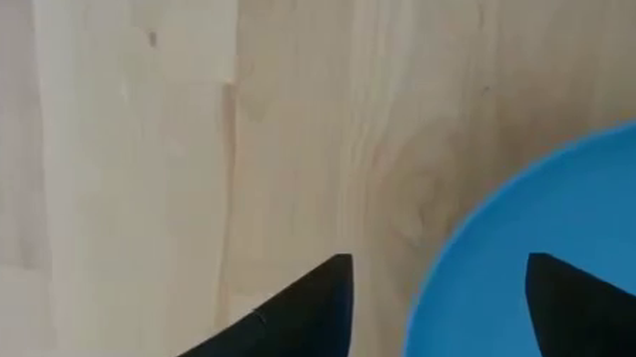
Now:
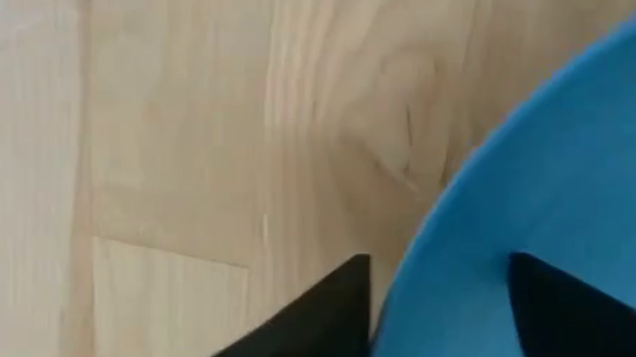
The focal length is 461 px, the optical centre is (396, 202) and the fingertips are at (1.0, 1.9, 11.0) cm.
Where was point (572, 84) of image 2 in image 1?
[509, 192]
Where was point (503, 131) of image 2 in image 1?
[474, 217]
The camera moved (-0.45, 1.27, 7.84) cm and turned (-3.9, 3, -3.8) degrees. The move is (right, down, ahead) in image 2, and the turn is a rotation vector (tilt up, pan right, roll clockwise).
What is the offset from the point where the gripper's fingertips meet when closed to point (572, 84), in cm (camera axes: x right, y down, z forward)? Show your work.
Same point in image 1: (509, 192)
Lens distortion: small
Corrected for the turn = (509, 192) rotated by (3.9, -3, 3.8) degrees = (485, 167)
Shift in x = 485 - 572 = -87 px
Pixels from centre = 485 - 396 = 89 px
Depth = (focal length * move right - pixels from centre * move ahead) / shift = (461 * (-0.45) - 89 * 7.84) / (-87) = (-207.45 - 697.76) / (-87) = -905.21 / (-87) = 10.4 cm
Right of the camera = (x - centre x) * depth / focal length = (572 - 396) * 10.4 / 461 = 4.0 cm
Down from the camera = (y - centre y) * depth / focal length = (84 - 202) * 10.4 / 461 = -2.7 cm
Offset = (right, down, depth) - fingertips = (4.0, -2.7, 10.4) - (1.0, 1.9, 11.0) = (3.0, -4.6, -0.6) cm
Would the fingertips close on that exact spot? no
